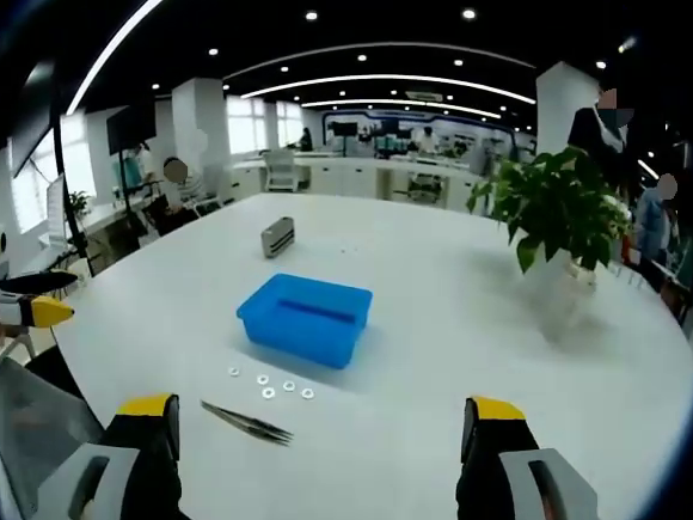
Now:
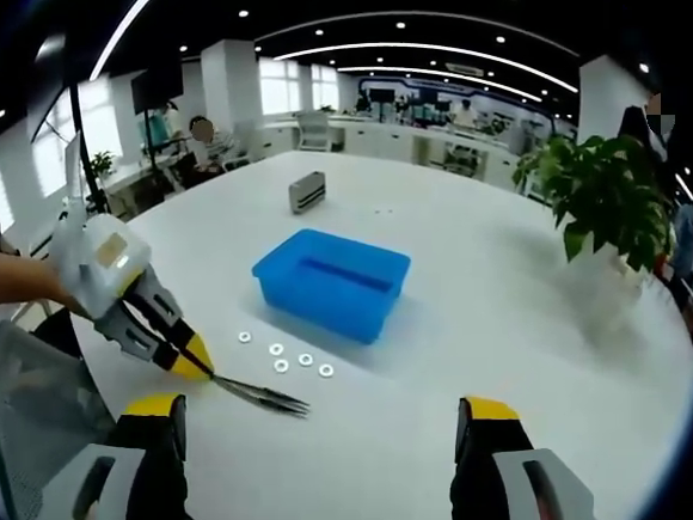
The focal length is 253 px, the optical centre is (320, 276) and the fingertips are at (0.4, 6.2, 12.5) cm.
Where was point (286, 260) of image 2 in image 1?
[264, 302]
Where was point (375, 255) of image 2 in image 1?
[342, 292]
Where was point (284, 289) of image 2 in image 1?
[266, 328]
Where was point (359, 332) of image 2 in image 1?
[332, 360]
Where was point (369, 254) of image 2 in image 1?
[336, 291]
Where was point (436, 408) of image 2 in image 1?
[409, 417]
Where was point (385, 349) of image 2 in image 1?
[357, 371]
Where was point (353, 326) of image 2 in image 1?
[327, 355]
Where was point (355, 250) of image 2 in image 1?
[324, 289]
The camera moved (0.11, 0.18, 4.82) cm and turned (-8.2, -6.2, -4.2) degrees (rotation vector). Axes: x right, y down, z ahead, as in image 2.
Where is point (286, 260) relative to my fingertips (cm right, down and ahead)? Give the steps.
In image 1: (264, 302)
Lens distortion: small
Corrected for the turn = (264, 302) rotated by (8.2, 6.2, 4.2) degrees = (292, 262)
Disparity in x = 292 - 286 = 6 px, too small to triangulate
Depth ≈ 35.4 cm
Right of the camera = (x - centre x) × depth / focal length = (286 - 320) × 35.4 / 253 = -4.8 cm
Down from the camera = (y - centre y) × depth / focal length = (260 - 276) × 35.4 / 253 = -2.2 cm
Offset = (right, down, depth) - fingertips = (-4.8, -2.2, 35.4) - (0.4, 6.2, 12.5) = (-5.2, -8.4, 22.9) cm
Between the fingers? no
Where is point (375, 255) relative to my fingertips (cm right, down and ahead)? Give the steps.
In image 1: (342, 292)
Lens distortion: small
Corrected for the turn = (342, 292) rotated by (8.2, 6.2, 4.2) degrees = (370, 258)
Disparity in x = 370 - 375 = -5 px, too small to triangulate
Depth ≈ 33.0 cm
Right of the camera ≈ 7.4 cm
Down from the camera ≈ -2.8 cm
Offset = (right, down, depth) - fingertips = (7.4, -2.8, 33.0) - (0.4, 6.2, 12.5) = (7.0, -9.0, 20.5) cm
Between the fingers? no
